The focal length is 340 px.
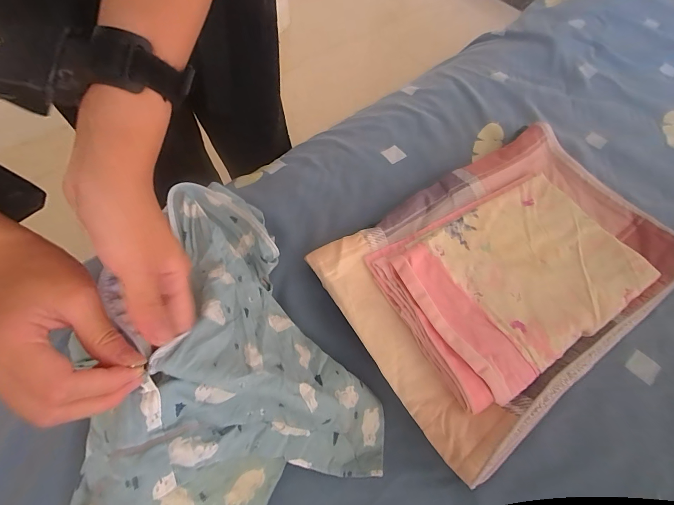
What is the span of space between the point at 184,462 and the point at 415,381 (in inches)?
7.80

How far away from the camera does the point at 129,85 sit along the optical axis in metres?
0.21

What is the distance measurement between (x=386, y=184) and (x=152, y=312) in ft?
1.16

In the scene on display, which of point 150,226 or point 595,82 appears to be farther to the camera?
point 595,82

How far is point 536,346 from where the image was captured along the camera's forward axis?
0.33 metres

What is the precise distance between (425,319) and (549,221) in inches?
8.49

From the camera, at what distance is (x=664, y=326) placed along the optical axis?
379 millimetres

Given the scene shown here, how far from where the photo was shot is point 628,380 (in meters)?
0.35

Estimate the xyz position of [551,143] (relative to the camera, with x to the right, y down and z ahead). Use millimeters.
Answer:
(323, -164, 479)

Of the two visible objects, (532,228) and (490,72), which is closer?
(532,228)

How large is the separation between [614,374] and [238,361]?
394 mm

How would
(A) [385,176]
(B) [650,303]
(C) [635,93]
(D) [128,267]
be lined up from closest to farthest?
(D) [128,267] → (B) [650,303] → (A) [385,176] → (C) [635,93]

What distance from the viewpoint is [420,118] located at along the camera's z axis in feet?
1.86

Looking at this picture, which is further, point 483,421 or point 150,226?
point 483,421

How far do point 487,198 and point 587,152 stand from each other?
241mm

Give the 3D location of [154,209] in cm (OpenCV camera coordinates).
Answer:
(-11.8, -2.8, 22.7)

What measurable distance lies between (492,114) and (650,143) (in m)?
0.26

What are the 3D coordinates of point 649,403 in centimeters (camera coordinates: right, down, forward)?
(32.7, 15.9, 33.9)

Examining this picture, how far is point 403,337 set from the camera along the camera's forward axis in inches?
14.02

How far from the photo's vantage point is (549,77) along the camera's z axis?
597mm

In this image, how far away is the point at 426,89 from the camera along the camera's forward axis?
61.0 centimetres

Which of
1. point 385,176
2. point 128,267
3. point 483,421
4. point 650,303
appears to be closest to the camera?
point 128,267

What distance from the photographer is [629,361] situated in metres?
0.36
